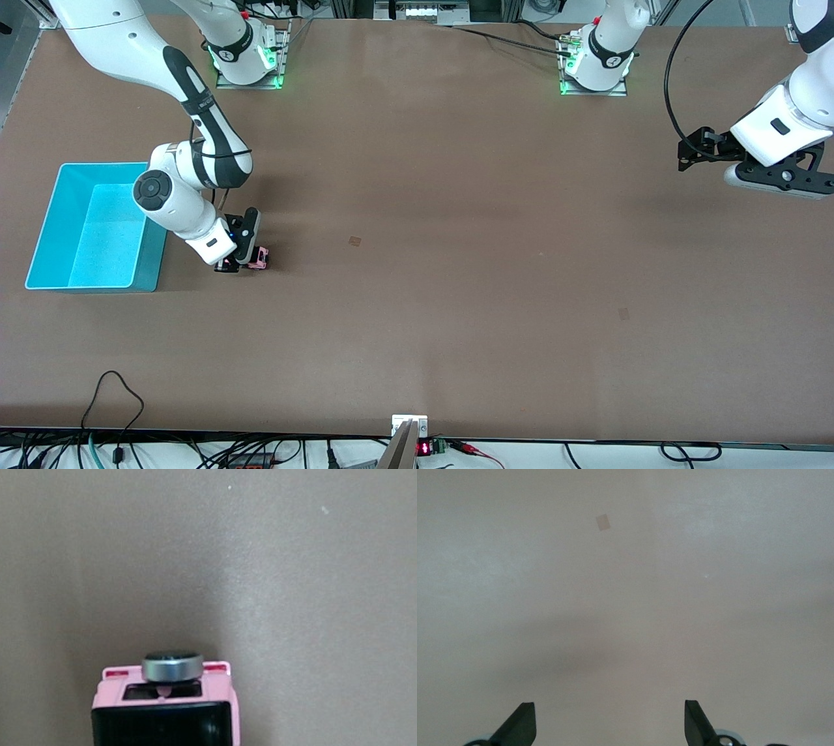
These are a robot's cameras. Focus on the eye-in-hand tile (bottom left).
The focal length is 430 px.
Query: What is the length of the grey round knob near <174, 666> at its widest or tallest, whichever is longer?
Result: 0.020 m
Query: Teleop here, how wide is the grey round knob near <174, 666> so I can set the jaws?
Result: 0.010 m
